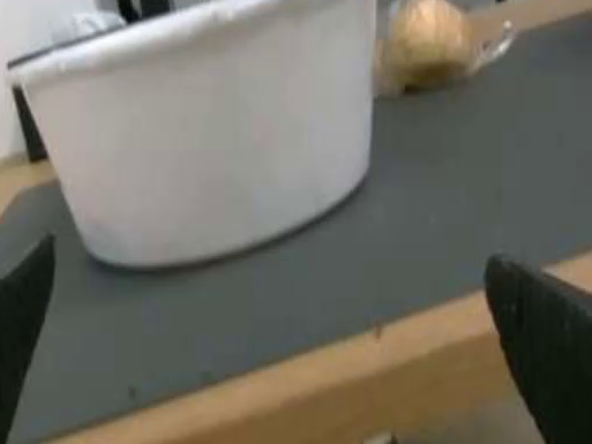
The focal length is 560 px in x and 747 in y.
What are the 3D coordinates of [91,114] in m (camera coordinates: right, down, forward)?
(-0.097, -0.038, 0.257)

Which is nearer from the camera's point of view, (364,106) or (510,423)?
(364,106)

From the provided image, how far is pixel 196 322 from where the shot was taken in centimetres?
24.3

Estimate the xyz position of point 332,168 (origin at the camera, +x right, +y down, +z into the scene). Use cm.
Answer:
(1.8, -2.1, 30.2)

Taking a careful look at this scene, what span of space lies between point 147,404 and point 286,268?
0.09 meters

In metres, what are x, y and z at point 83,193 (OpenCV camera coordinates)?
(-0.113, -0.012, 0.286)

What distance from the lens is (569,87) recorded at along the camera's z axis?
0.43 metres

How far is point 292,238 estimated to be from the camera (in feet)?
0.97

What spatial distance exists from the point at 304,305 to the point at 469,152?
16.5 cm

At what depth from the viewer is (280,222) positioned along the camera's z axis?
0.29 meters

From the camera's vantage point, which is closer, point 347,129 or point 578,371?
point 578,371

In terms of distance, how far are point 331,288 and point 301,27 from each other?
9.1 centimetres

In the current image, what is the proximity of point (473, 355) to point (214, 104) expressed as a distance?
0.442ft

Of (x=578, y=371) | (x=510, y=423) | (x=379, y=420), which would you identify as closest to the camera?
(x=578, y=371)

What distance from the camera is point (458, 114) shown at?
42.7 cm

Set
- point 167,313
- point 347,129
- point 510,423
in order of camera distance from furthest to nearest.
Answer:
1. point 510,423
2. point 347,129
3. point 167,313

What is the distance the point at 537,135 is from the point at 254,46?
0.629ft

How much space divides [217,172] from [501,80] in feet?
0.99

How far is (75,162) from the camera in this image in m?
0.28

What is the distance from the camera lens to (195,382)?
0.675ft

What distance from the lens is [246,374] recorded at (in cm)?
20.7

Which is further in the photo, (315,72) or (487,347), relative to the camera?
(315,72)

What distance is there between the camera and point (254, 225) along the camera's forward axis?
0.927 ft
